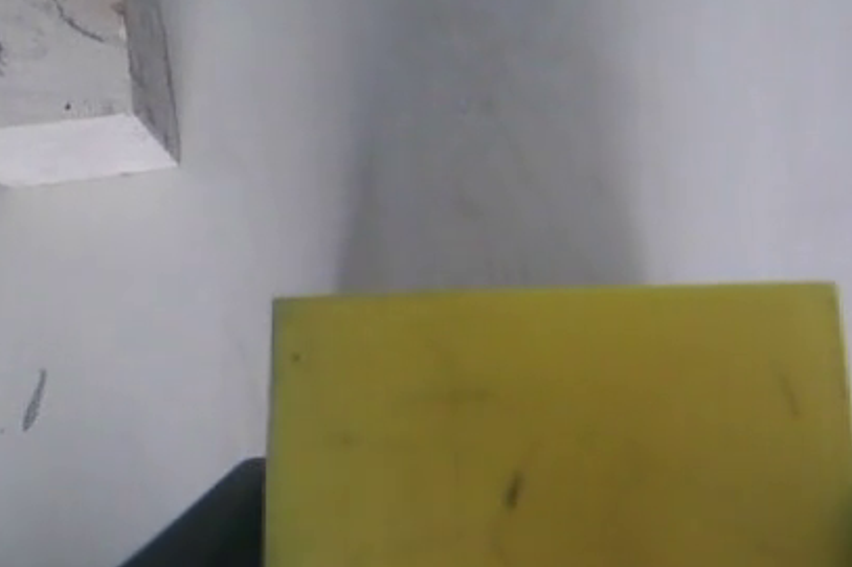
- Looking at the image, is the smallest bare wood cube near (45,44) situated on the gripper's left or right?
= left
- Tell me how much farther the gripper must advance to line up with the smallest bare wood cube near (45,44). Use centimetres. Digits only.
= 12.4
